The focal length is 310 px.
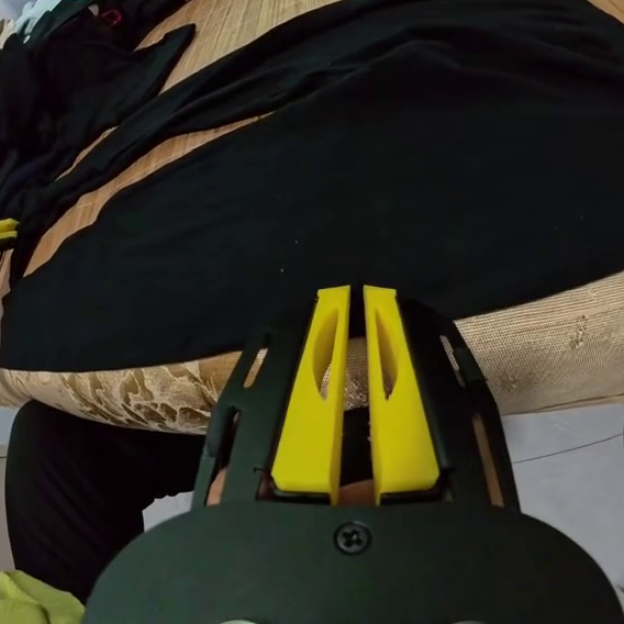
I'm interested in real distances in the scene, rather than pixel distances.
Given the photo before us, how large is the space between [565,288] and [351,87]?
232 millimetres

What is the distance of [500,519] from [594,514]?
0.996 m

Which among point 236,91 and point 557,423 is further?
point 557,423

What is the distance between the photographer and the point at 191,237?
26.8cm

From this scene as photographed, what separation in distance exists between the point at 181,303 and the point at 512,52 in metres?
0.374

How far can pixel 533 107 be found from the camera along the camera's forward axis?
170mm

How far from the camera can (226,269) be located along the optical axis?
0.804ft

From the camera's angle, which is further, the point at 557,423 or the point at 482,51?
the point at 557,423

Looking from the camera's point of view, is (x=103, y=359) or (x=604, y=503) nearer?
(x=103, y=359)

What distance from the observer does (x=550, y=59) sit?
0.531 ft

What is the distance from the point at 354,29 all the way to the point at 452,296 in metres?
0.336

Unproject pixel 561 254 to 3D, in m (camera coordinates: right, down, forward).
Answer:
(0.160, -0.037, 0.152)

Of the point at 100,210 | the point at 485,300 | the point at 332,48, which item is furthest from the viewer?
the point at 100,210

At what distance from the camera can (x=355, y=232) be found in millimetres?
207

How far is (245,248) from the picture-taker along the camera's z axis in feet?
0.793

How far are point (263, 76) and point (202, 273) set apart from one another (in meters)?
0.231

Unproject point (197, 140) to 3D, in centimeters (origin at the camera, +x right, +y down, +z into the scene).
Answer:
(-13.8, -19.4, 31.1)

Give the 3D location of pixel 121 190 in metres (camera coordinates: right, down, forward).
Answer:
(-0.246, -0.148, 0.333)

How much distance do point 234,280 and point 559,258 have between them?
23.6cm

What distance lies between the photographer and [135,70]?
0.423m

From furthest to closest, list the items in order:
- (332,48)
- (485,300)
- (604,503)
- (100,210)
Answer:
(604,503) → (100,210) → (332,48) → (485,300)

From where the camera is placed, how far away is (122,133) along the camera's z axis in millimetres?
362

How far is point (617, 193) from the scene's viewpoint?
13.8 centimetres
